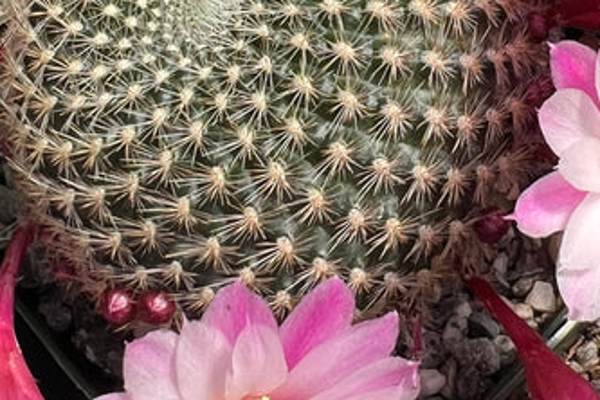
**what is distance of the cactus crown near 265,63 to the camera**
17.3 cm

**camera to the point at 469,87 distance pls**
17.9 cm

**i need the depth for the point at 27,109**
18.1 cm

